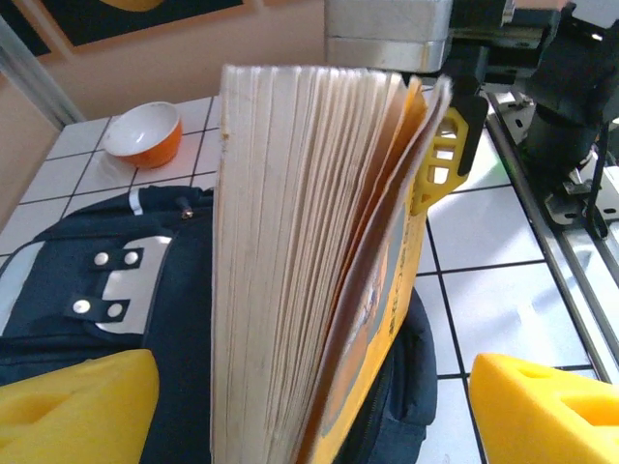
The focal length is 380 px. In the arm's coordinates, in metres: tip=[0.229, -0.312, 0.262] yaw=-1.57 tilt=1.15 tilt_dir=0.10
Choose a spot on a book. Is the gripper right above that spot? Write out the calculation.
Book: pixel (316, 234)
Spot straight below the gripper: (313, 373)
Error right in the picture: about 0.007 m
Error up in the picture: about 0.017 m
Picture right, in the arm's axes = (cos(yaw), sin(yaw)) = (cos(-1.57), sin(-1.57)) = (0.001, -1.000)
Picture up, in the arm's axes = (-sin(yaw), cos(yaw)) = (1.000, 0.001)
Move = error right * picture right + error up * picture up = 0.007 * (0.001, -1.000) + 0.017 * (1.000, 0.001) = (0.017, -0.007) m
Target = tip + move = (0.229, -0.312) + (0.017, -0.007) = (0.246, -0.319) m
Length of the move = sqrt(0.017^2 + (-0.007)^2) = 0.018 m
Lined up (within 0.02 m)? 0.018 < 0.02, so yes
